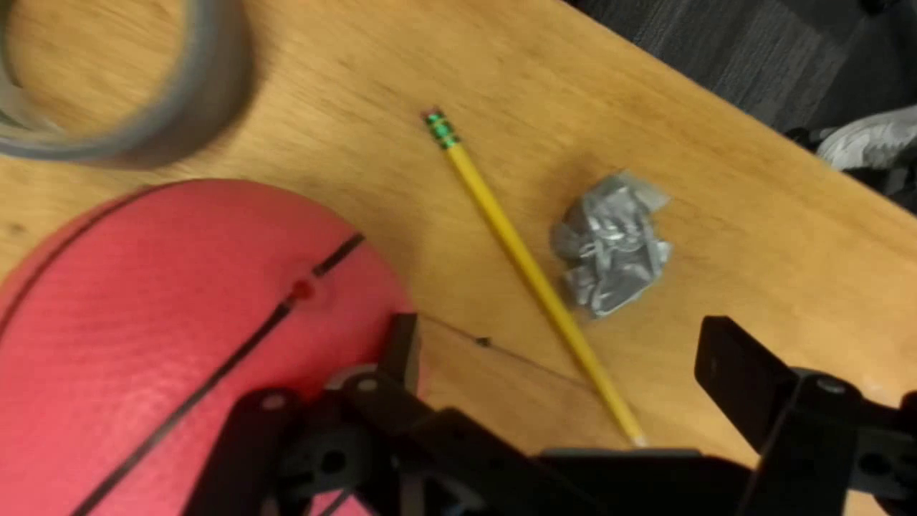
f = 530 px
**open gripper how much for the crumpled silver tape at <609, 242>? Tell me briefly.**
I'd put it at 5.3 cm.

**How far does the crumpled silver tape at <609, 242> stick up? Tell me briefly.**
It's 2.5 cm tall.

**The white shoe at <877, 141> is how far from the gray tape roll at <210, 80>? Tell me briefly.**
Looks like 133.5 cm.

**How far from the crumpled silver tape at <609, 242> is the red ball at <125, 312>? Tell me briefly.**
Straight line: 16.5 cm.

